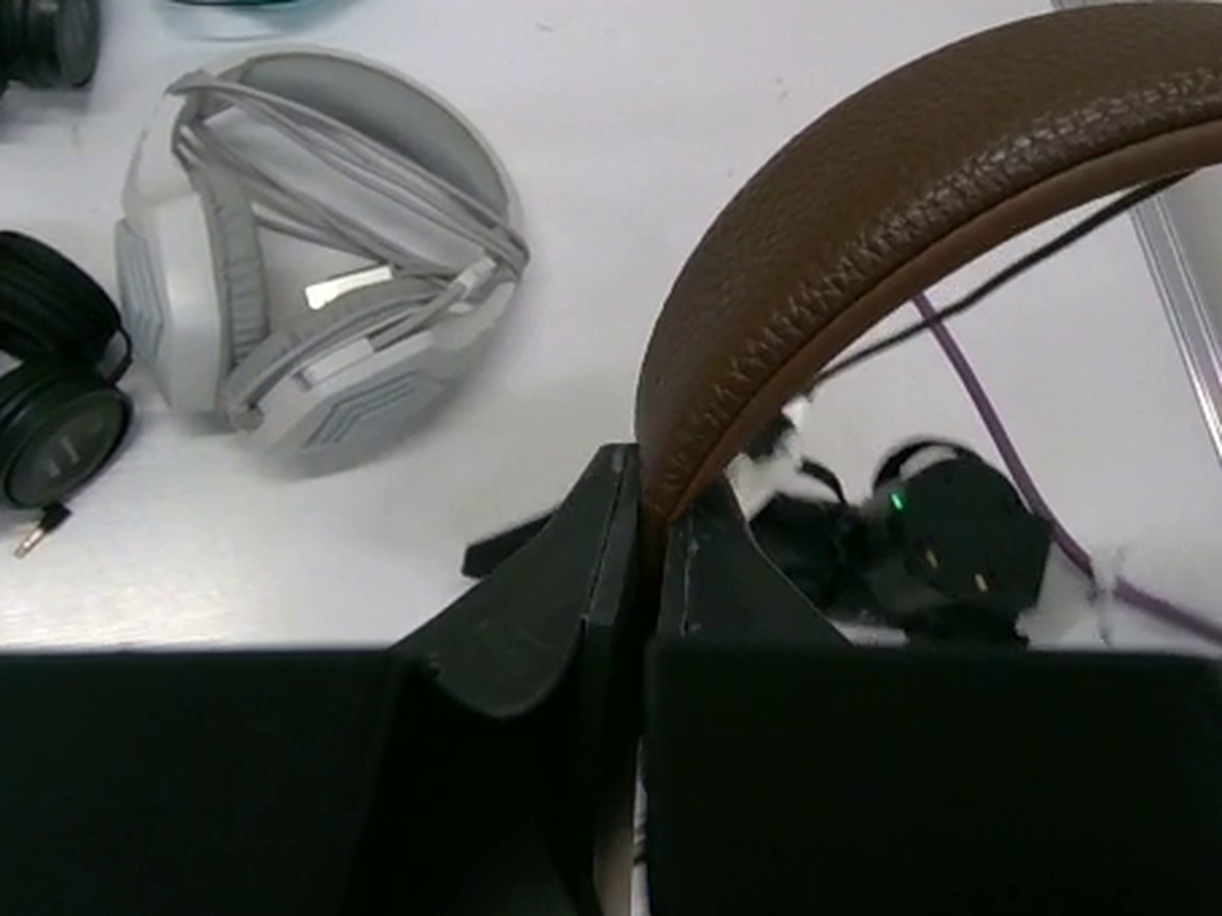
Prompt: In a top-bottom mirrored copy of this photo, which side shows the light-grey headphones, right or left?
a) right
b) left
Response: b) left

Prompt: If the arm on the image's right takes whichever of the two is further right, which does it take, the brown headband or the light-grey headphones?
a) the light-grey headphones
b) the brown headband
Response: b) the brown headband

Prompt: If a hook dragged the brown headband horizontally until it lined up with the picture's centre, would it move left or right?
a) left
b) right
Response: a) left

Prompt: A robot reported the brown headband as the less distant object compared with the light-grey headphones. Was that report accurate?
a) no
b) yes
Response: b) yes

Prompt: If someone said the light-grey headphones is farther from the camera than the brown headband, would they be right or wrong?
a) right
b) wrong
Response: a) right

